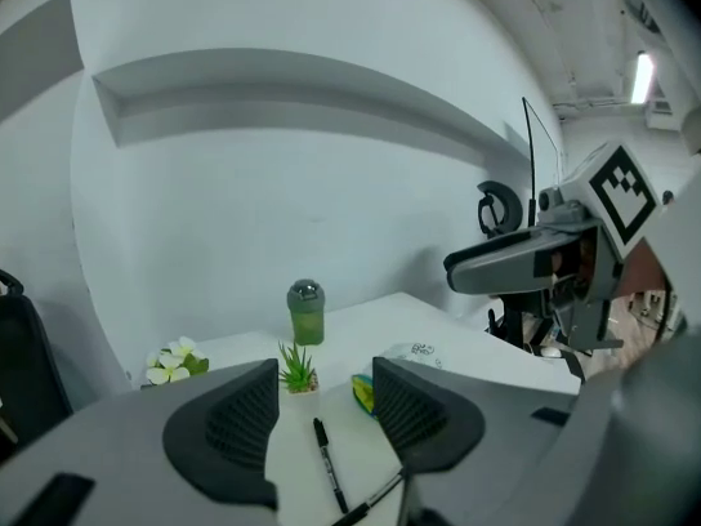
If you measured straight from the green bottle at [306, 295] to the black pen at [317, 423] with a ruler, what would you get?
[1] 0.239 m
[2] 0.126 m
[1] 0.239 m
How far off is the green bottle from whoever took this picture?
[1] 0.129 m
[2] 0.406 m
[3] 0.229 m
[2] 0.406 m
How wide is the green bottle from the gripper's point of view?
[1] 0.130 m
[2] 0.435 m
[3] 0.071 m
[4] 0.238 m
[3] 0.071 m
